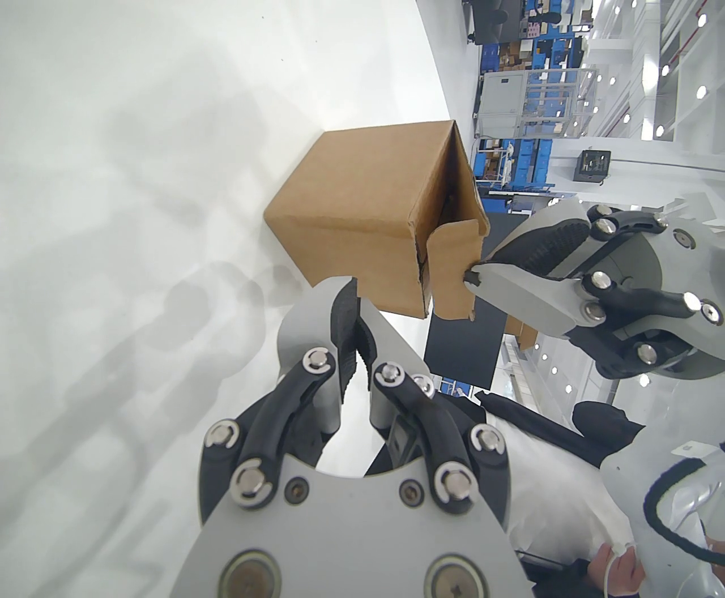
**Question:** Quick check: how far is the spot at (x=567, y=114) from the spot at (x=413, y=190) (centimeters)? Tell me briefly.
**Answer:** Roughly 762.0 cm in a straight line.

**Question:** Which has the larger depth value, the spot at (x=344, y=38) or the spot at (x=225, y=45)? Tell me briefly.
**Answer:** The spot at (x=344, y=38) is more distant.

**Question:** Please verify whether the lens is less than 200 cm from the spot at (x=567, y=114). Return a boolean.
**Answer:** False

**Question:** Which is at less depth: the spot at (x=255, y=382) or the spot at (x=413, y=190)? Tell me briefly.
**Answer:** It looks like the spot at (x=413, y=190) is nearer.

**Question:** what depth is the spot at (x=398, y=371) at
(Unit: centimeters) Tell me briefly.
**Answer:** Roughly 8.4 cm from the viewpoint.

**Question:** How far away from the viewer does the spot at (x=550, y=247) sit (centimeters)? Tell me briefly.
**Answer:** Estimated at 12.7 cm.

